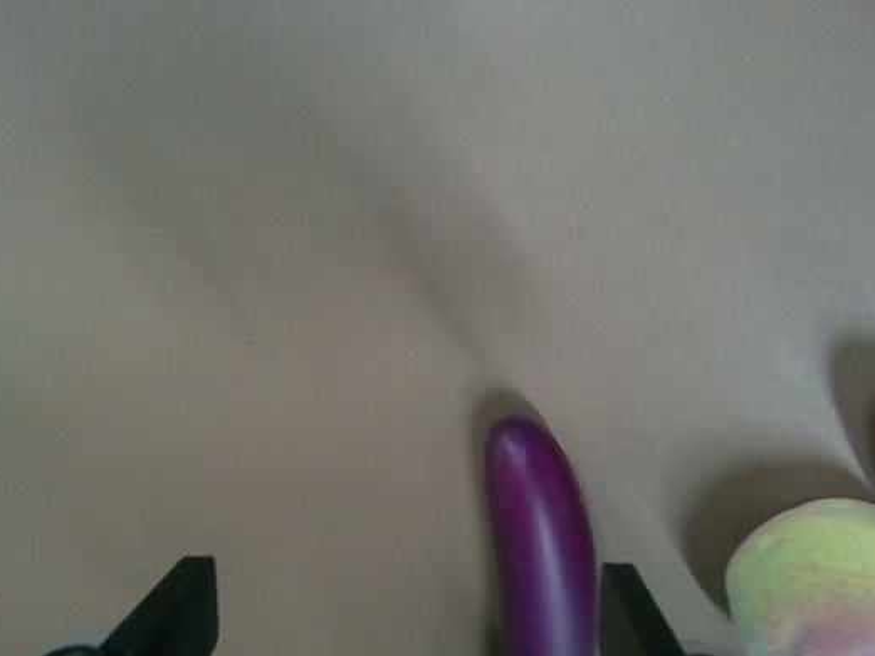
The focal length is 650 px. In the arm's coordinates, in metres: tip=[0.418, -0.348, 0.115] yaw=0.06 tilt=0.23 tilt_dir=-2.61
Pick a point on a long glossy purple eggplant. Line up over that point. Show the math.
Long glossy purple eggplant: pixel (539, 524)
Spot straight below the gripper: (481, 448)
Error right in the picture ≈ 0.027 m
Error up in the picture ≈ -0.016 m
Picture right, in the arm's axes = (cos(yaw), sin(yaw)) = (cos(0.06), sin(0.06)) = (0.998, 0.060)
Picture up, in the arm's axes = (-sin(yaw), cos(yaw)) = (-0.060, 0.998)
Move = error right · picture right + error up · picture up = 0.027 · (0.998, 0.060) + (-0.016) · (-0.060, 0.998) = (0.028, -0.014) m
New position = tip + move = (0.418, -0.348) + (0.028, -0.014) = (0.446, -0.362) m
Length of the move = √(0.028² + (-0.014)²) = 0.031 m
Lined up to begin with (within 0.02 m)? 0.031 ≥ 0.02, so no
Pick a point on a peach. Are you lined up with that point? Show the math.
Peach: pixel (842, 594)
Spot straight below the gripper: (481, 448)
Error right in the picture ≈ 0.126 m
Error up in the picture ≈ -0.028 m
Picture right, in the arm's axes = (cos(yaw), sin(yaw)) = (cos(0.06), sin(0.06)) = (0.998, 0.060)
Picture up, in the arm's axes = (-sin(yaw), cos(yaw)) = (-0.060, 0.998)
Move = error right · picture right + error up · picture up = 0.126 · (0.998, 0.060) + (-0.028) · (-0.060, 0.998) = (0.127, -0.020) m
New position = tip + move = (0.418, -0.348) + (0.127, -0.020) = (0.545, -0.368) m
Length of the move = √(0.127² + (-0.020)²) = 0.129 m
Lined up (within 0.02 m)? 0.129 ≥ 0.02, so no
